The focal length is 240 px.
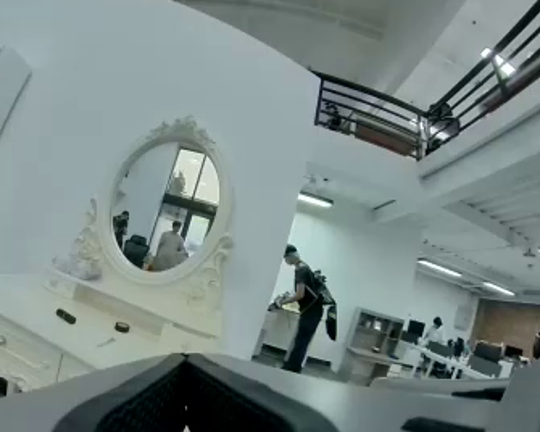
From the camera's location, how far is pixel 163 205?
0.91m

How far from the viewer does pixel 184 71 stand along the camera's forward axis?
1032 mm

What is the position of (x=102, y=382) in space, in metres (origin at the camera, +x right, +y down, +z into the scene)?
(-0.055, 0.060, 0.060)

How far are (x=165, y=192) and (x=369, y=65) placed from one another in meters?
3.60

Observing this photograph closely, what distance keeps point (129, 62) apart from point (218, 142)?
692 millimetres

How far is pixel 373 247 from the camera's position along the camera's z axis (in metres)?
3.91

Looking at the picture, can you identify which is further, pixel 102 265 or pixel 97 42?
pixel 97 42

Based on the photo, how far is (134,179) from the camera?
0.91 metres

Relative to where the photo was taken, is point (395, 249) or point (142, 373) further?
point (395, 249)

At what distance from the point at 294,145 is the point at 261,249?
44.9 centimetres

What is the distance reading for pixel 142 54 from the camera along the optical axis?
1.03 metres

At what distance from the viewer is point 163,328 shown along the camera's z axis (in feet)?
2.06

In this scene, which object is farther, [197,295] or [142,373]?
[197,295]

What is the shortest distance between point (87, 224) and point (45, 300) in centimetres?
36.1

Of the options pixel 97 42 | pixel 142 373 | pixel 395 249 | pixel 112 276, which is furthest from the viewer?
pixel 395 249

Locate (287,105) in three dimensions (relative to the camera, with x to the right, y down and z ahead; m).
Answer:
(0.095, -0.484, 1.077)

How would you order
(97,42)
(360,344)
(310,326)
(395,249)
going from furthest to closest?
(395,249)
(360,344)
(310,326)
(97,42)

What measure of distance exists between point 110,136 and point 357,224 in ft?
12.05

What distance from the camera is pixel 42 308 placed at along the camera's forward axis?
47.3cm

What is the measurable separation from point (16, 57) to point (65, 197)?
3.286 ft

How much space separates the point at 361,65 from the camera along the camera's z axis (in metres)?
3.27

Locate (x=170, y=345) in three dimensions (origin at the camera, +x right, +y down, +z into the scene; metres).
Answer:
(-0.273, 0.386, 0.614)

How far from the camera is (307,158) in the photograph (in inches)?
41.17
